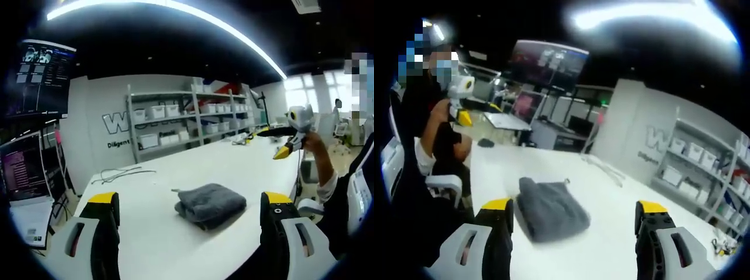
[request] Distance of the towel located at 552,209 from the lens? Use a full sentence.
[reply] Relative to the camera, the towel located at 552,209 sits at a depth of 0.29m.
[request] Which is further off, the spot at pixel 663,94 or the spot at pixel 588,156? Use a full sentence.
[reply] In terms of distance to the camera, between the spot at pixel 663,94 and the spot at pixel 588,156 the larger belongs to the spot at pixel 663,94.
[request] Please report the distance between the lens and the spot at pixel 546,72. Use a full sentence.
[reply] The picture puts the spot at pixel 546,72 at a depth of 0.73m.
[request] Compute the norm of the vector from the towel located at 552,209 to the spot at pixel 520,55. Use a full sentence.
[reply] The towel located at 552,209 and the spot at pixel 520,55 are 1.00m apart.
